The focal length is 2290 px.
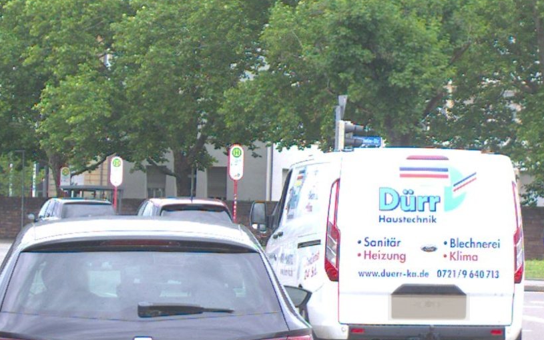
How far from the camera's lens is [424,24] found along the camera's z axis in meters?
72.7

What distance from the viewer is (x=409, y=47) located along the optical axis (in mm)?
73237

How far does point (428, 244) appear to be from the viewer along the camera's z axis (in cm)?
1937

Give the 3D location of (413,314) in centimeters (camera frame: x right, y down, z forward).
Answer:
(120, 121, 1936)

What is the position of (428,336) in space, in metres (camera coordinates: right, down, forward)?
(1.32, 1.39, 19.31)

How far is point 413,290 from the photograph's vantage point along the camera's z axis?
762 inches

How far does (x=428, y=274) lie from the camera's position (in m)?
19.3

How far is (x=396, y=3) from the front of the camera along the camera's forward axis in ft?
235

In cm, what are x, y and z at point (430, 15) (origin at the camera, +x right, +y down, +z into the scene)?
(502, -482, 7250)

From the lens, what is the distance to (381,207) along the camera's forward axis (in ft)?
63.7

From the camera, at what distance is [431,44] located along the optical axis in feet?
238

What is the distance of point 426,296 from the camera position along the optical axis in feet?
63.7
